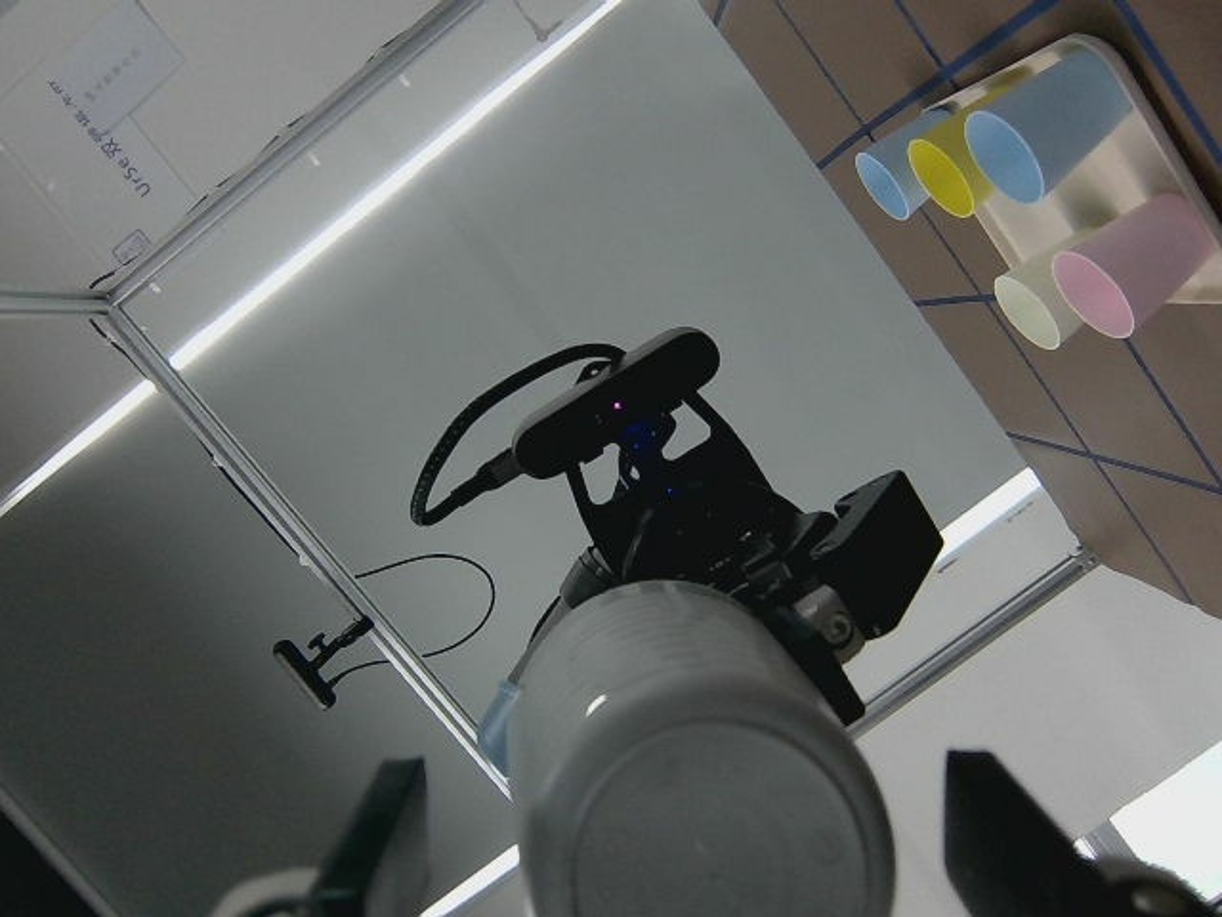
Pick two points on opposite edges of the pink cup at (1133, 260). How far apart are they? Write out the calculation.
Real size ≈ 6.6 cm
Opposite edges: (1109, 224), (1162, 303)
Size in pixels = √((1162 - 1109)² + (303 - 224)²) = 95 px
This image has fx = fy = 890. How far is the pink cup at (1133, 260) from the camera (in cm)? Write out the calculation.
Depth = focal length × real size / size in pixels = 890 × 6.6 / 95 = 61.8 cm
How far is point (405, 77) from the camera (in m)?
1.284
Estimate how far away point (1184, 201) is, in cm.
60.4
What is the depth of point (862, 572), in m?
0.244
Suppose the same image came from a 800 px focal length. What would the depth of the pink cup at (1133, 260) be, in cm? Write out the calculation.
Depth = focal length × real size / size in pixels = 800 × 6.6 / 95 = 55.6 cm
